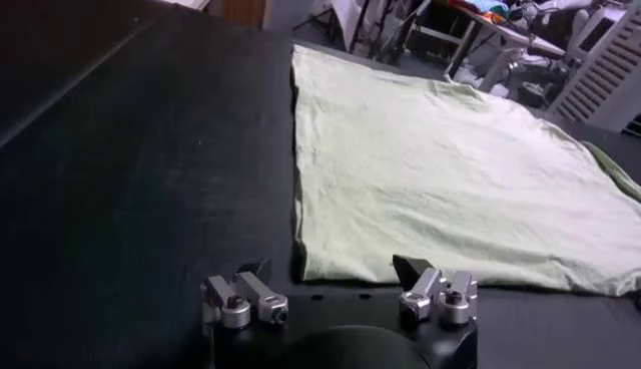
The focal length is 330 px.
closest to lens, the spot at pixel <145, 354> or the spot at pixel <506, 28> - the spot at pixel <145, 354>
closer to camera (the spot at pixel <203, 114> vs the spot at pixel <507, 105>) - the spot at pixel <203, 114>
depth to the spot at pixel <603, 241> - 15.5 in
